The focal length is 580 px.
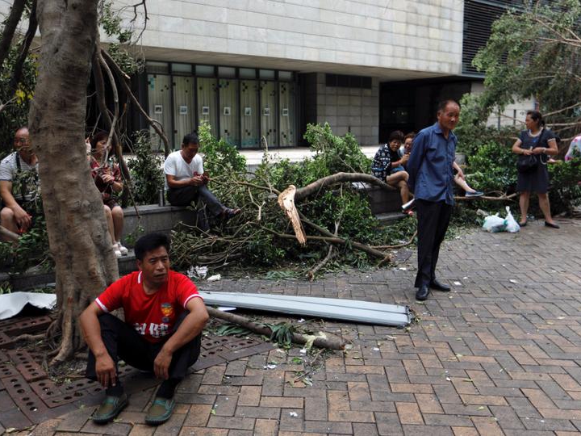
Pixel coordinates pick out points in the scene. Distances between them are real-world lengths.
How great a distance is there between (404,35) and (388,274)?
657 inches

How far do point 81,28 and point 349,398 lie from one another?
9.74 feet

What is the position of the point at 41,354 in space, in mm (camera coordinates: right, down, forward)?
(-1809, 994, 4165)

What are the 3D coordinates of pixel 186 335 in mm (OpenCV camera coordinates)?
(-613, 693, 3400)

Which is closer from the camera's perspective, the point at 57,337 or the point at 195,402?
the point at 195,402

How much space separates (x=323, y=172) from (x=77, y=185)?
4.62 m

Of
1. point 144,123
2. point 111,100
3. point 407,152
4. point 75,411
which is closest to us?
point 75,411

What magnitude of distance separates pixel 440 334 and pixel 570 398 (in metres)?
1.26

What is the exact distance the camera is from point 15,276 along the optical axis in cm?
548

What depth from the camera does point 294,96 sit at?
21443 mm

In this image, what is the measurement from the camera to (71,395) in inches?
142

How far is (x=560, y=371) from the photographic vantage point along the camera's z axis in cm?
403

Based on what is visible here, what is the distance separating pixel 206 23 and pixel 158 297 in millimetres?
14146

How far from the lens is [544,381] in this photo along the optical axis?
3.87 meters

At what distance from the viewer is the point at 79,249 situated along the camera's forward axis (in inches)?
158

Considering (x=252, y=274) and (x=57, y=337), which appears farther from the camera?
(x=252, y=274)

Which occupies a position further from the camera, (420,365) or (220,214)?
(220,214)

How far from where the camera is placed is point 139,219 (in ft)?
21.1

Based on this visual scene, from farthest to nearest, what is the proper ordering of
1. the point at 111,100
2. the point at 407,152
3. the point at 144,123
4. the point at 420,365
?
1. the point at 144,123
2. the point at 407,152
3. the point at 111,100
4. the point at 420,365

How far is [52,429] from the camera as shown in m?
3.20

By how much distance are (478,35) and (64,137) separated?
76.2 feet

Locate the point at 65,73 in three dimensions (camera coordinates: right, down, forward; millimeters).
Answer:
(-1508, -972, 3848)

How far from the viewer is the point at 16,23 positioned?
451 centimetres
